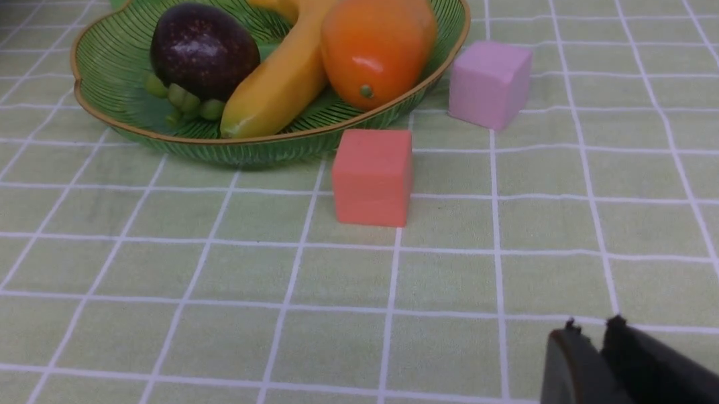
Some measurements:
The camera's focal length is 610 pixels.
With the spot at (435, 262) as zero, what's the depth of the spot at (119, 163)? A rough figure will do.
Approximately 7cm
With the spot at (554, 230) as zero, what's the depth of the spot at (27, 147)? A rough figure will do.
Approximately 8cm
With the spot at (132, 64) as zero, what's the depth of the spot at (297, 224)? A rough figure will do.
Approximately -10cm
